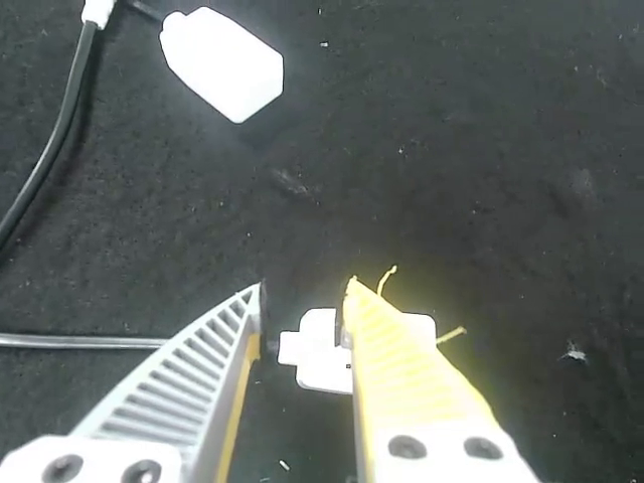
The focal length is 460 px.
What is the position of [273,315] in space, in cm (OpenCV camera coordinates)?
(-1.5, 3.2, 18.2)

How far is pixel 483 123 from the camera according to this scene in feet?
0.790

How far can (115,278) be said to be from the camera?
0.175m

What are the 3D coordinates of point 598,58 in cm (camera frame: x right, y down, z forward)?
(17.4, -10.6, 27.6)

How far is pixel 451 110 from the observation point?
24.0 cm

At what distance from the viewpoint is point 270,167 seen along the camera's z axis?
0.675 ft

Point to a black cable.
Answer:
[45, 166]

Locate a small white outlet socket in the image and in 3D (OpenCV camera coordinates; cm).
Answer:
[314, 354], at (0.2, 4.3, 16.6)

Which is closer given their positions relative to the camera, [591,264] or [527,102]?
[591,264]

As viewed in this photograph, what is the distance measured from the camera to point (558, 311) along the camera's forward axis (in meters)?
0.207

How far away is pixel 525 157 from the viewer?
237 millimetres

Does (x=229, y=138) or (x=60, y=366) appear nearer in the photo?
(x=60, y=366)

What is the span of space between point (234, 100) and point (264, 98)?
0.046 feet

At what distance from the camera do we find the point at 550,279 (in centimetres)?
21.2

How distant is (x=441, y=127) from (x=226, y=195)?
116 millimetres

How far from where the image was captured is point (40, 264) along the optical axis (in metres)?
0.172

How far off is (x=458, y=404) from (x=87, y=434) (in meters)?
0.064

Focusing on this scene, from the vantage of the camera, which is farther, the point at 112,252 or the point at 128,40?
the point at 128,40

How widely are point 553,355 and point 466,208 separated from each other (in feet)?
0.243
